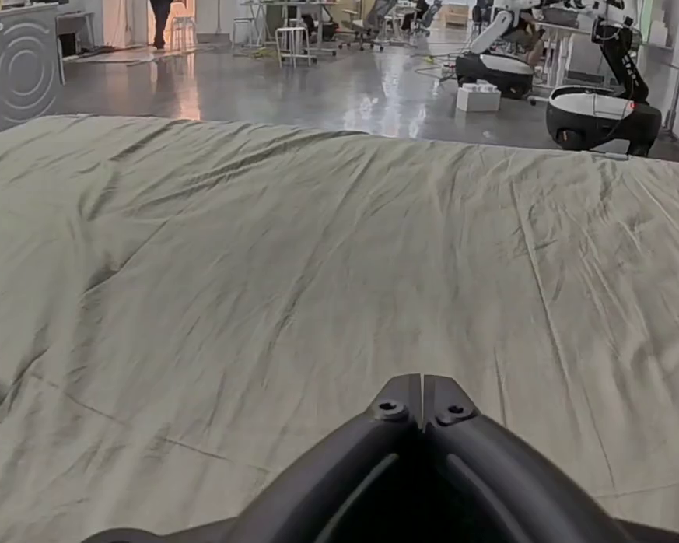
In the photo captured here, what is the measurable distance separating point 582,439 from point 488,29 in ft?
12.791

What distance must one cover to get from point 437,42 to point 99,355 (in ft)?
21.108

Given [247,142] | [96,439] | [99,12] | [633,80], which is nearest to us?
[96,439]

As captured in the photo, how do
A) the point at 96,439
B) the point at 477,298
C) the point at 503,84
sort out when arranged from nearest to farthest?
the point at 96,439 < the point at 477,298 < the point at 503,84

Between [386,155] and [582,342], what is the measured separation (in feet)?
1.765

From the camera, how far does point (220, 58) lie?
208.98 inches

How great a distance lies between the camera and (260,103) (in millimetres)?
3405

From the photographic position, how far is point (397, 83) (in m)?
4.077

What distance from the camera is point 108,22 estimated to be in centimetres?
584.2

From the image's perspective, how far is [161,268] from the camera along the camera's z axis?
0.490m

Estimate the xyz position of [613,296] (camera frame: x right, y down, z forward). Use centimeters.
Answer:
(30.0, 3.8, 42.8)

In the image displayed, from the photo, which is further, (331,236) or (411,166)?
(411,166)

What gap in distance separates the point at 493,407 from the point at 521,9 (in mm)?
3853

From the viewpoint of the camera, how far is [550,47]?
147.04 inches

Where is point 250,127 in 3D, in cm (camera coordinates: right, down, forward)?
(-20.9, -31.6, 95.9)

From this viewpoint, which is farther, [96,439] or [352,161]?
[352,161]

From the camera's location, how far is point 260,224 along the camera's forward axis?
582mm

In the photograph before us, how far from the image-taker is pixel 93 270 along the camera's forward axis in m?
0.480

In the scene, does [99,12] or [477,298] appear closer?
[477,298]

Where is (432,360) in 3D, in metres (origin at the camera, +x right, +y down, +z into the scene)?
(0.079, 0.079, 0.376)

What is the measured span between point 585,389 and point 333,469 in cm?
33.3

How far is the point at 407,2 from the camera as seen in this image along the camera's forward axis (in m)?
5.628

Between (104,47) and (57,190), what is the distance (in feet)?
23.316
